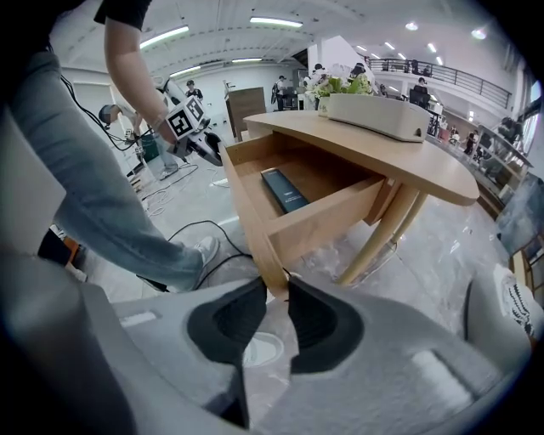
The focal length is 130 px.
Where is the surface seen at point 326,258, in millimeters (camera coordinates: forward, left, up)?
(506, -216, -191)

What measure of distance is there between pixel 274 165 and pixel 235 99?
5.761ft

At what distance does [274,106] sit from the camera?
4911 millimetres

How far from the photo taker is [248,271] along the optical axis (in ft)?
1.633

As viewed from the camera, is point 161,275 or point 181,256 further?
point 181,256

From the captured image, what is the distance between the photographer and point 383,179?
15.7 cm

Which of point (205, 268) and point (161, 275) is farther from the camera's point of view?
point (205, 268)

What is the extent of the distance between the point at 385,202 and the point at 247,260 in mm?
518

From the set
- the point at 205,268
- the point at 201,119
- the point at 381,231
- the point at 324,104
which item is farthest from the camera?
the point at 205,268

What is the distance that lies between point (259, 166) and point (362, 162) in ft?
0.876

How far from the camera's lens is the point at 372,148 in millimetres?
148

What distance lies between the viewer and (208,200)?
2.890ft

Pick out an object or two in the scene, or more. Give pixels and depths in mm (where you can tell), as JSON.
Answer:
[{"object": "white planter box", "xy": [374, 115], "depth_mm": 216}, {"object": "dark box", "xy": [283, 189]}]

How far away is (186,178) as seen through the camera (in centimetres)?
120.6

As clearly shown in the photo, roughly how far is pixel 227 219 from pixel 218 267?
0.289m

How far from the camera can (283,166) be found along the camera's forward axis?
1.040 ft

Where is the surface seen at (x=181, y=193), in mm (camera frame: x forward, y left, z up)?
(1005, 848, 183)

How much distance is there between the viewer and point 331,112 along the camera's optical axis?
0.333 m
